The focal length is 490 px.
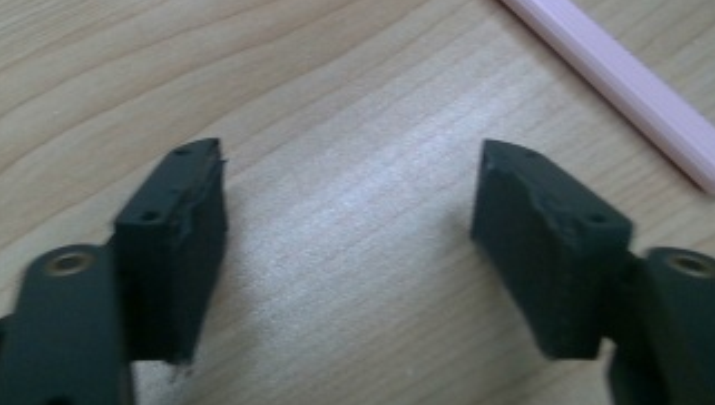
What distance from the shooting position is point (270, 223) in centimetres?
11.1

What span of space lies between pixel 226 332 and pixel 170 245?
0.039 metres

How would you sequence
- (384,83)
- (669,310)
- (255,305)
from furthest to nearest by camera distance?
1. (384,83)
2. (255,305)
3. (669,310)

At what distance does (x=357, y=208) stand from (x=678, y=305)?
6.5 cm

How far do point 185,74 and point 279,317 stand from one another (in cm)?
6.7

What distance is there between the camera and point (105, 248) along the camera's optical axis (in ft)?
0.227

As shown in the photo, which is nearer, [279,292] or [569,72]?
[279,292]

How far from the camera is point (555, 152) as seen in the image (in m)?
0.124

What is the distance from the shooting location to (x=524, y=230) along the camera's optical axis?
8.3cm

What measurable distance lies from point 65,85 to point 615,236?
4.99 inches

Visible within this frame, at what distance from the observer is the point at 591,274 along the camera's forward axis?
7.4 cm

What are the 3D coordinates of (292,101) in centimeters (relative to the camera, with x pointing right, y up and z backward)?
(-1.7, 2.6, -12.3)

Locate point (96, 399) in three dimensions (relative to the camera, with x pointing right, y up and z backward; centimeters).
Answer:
(-2.7, -2.0, -4.8)

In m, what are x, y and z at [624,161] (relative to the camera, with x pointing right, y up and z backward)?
(0.066, 0.010, -0.124)

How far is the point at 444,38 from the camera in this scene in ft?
0.439

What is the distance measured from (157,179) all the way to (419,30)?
87 millimetres

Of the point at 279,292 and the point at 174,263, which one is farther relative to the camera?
the point at 279,292

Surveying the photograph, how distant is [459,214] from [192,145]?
0.062 meters

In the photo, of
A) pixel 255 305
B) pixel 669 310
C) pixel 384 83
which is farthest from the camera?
pixel 384 83

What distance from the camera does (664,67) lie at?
5.36 inches

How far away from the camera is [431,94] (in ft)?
0.416

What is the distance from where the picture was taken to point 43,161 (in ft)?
0.363

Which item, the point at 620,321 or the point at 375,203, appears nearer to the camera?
the point at 620,321
